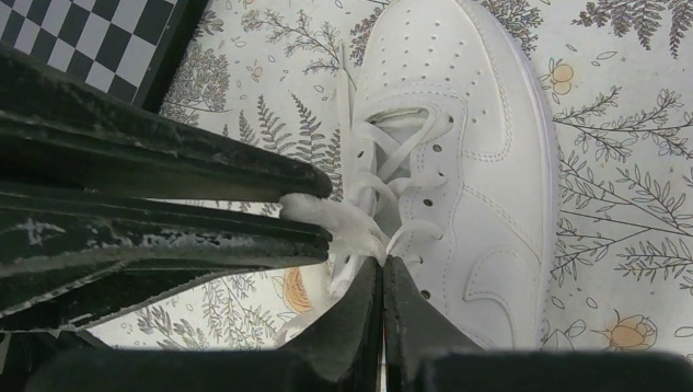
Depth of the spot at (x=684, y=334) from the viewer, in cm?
19.5 centimeters
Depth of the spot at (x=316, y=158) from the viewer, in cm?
31.6 centimeters
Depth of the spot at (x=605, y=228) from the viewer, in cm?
21.9 centimeters
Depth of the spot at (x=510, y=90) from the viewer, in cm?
21.1 centimeters
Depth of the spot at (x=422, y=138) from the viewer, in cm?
19.3 centimeters
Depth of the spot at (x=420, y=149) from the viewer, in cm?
19.4 centimeters
